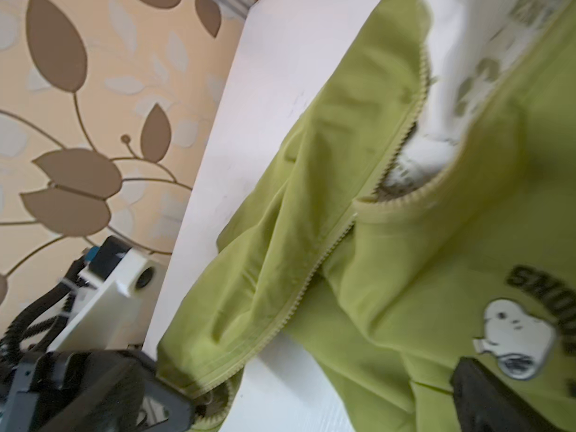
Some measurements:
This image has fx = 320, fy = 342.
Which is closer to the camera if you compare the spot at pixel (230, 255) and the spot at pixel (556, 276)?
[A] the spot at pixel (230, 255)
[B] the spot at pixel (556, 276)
B
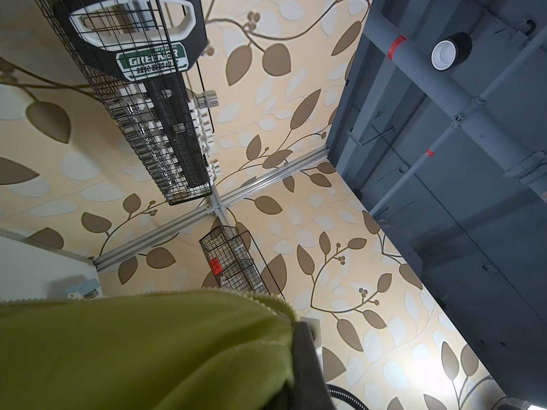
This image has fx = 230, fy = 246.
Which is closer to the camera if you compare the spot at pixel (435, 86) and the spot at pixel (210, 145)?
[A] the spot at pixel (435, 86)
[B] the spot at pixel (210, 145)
B
